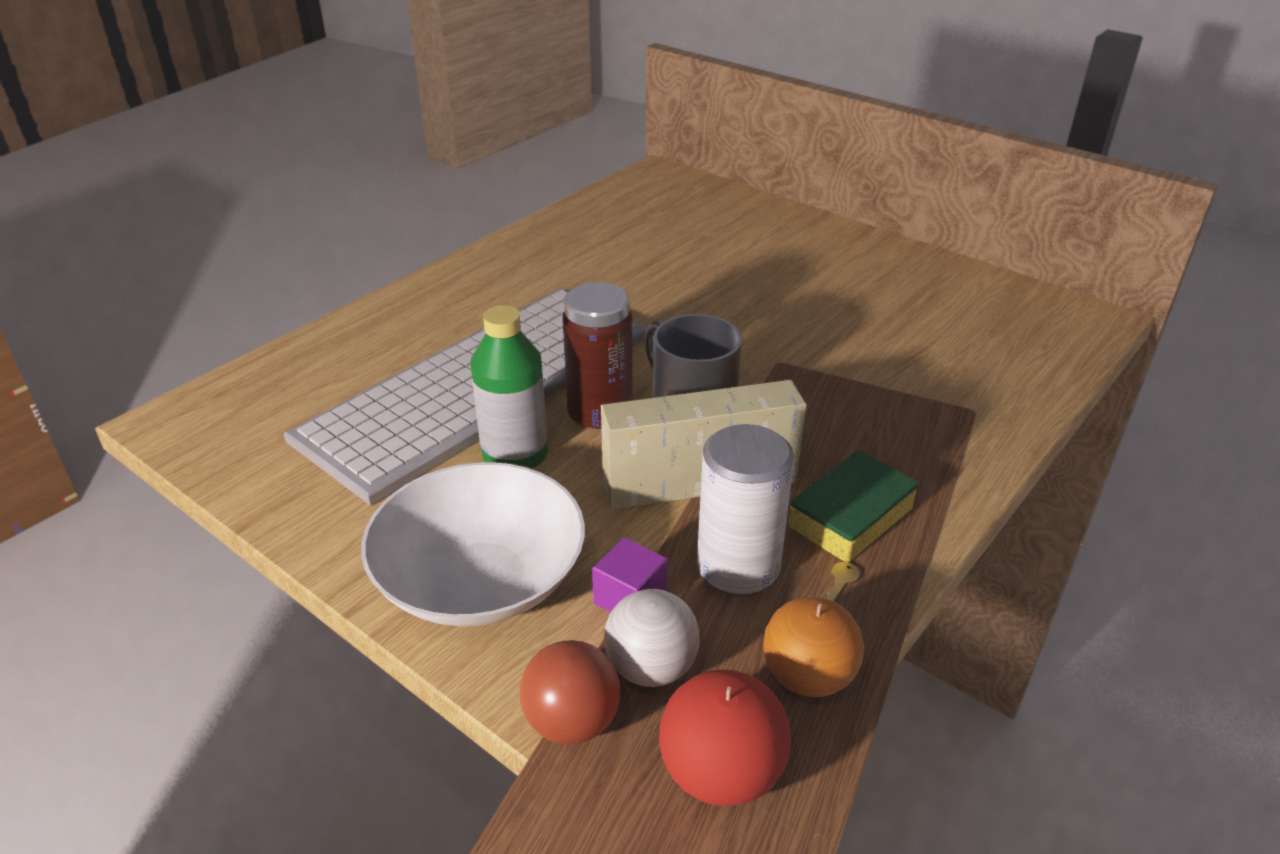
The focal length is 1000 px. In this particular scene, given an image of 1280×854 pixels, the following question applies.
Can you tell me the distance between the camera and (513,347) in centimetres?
82.5

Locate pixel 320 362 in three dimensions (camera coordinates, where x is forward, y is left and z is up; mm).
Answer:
(1025, 329, 66)

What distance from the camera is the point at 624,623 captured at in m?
0.671

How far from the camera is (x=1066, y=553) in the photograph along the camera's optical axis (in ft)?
4.343

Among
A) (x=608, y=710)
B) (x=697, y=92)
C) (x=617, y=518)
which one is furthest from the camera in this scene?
(x=697, y=92)

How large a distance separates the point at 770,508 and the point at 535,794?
25.1 cm

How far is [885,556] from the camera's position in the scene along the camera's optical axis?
31.65 inches

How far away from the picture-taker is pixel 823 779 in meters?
0.645

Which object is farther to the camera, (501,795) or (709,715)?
(501,795)

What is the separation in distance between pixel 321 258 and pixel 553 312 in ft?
6.015

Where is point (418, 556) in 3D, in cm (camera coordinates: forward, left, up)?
(79.2, 17.6, -10.3)

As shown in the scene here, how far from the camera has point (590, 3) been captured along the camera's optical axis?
11.552 feet

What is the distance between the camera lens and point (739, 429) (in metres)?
0.737

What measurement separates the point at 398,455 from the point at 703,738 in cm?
41.5

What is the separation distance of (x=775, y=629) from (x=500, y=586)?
223 mm

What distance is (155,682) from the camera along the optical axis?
1.589 meters

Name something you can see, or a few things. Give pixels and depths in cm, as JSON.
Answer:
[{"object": "jar", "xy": [597, 350], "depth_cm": 87.7}, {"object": "ball", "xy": [569, 692], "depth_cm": 62.6}]

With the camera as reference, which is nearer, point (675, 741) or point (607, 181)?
point (675, 741)
